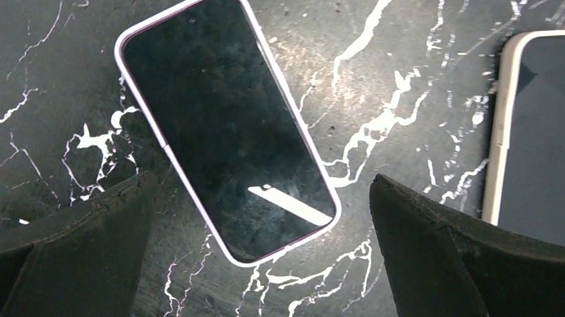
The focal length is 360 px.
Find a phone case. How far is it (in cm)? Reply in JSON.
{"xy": [155, 20], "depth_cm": 18.1}
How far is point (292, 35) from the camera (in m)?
0.200
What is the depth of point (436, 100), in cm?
21.7
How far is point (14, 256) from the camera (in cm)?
6.6
